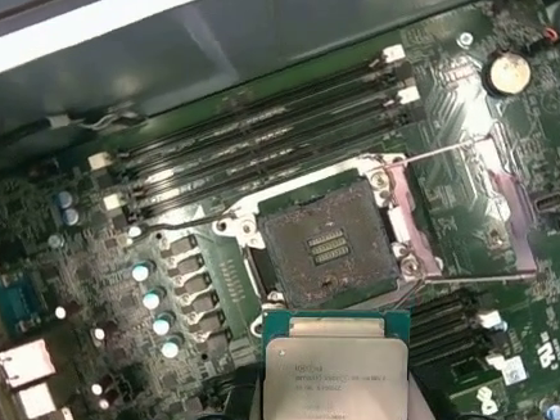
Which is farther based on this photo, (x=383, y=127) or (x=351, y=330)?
(x=383, y=127)

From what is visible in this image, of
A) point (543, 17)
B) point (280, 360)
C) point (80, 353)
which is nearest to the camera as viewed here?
point (280, 360)

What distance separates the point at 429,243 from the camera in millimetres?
248

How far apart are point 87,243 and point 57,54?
169mm

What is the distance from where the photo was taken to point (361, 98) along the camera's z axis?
0.249 metres

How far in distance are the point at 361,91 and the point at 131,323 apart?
165mm

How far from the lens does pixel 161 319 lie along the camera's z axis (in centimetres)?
25.7

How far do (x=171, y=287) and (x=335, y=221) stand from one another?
0.090 meters

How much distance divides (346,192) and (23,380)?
174 mm

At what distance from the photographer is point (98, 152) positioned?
25.9cm

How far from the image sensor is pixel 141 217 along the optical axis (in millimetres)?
252

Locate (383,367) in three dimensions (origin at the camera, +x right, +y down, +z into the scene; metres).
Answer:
(0.031, 0.047, 0.152)

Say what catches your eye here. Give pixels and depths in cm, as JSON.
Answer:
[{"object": "bare socket", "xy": [326, 249], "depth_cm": 25.7}, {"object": "cpu", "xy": [333, 397], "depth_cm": 15.3}]

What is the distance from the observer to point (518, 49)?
247 millimetres

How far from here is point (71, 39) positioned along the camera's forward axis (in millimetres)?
107

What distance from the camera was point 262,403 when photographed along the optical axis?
154 mm

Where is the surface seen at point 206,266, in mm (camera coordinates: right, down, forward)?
(-37, 29, 262)

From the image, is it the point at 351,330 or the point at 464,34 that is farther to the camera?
the point at 464,34
